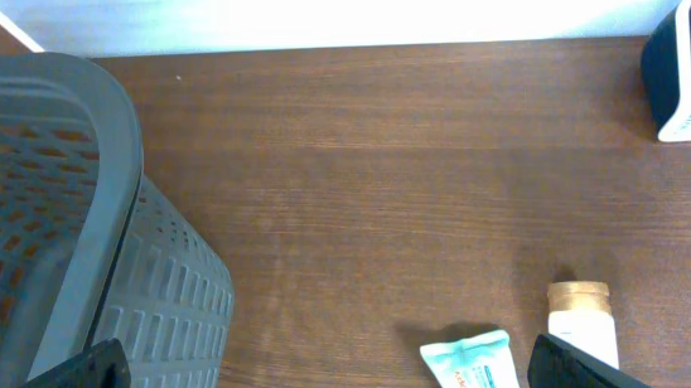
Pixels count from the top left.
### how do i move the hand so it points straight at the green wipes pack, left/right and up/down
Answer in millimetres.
124 millimetres to the right, 206 millimetres down.

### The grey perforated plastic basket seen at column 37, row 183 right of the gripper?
No.

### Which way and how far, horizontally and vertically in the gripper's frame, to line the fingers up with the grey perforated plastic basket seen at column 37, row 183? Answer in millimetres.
248 millimetres to the left, 53 millimetres down.

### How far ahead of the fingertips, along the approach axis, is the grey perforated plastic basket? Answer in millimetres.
246 millimetres.

